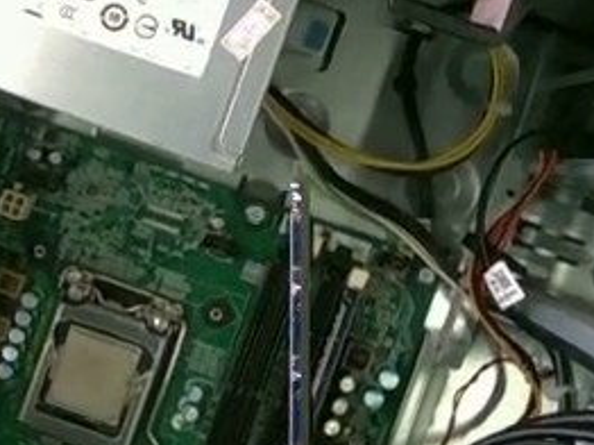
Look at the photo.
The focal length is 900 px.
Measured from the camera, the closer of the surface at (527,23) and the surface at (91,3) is the surface at (91,3).
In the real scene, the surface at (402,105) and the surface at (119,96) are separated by 178 mm, point to point.
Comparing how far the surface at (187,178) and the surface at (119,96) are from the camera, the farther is the surface at (187,178).
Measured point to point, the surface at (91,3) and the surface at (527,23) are 212 mm apart.
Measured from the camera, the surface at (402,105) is 371 mm away.
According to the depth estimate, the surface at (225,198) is 361 mm from the camera.
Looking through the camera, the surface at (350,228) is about 367 mm away.
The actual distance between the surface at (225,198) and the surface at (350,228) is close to 52 mm.
